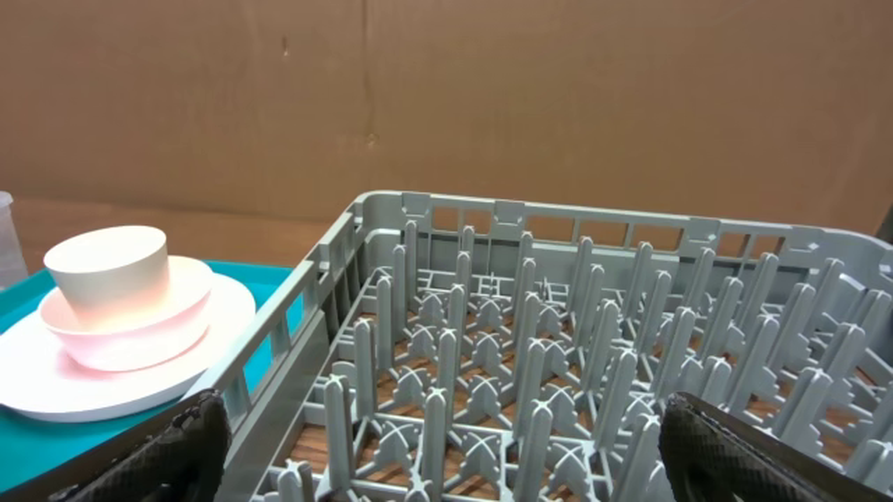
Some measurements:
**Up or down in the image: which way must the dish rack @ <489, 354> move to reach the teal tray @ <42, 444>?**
down

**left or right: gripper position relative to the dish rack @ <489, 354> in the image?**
left

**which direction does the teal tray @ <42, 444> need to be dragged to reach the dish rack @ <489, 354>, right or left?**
right

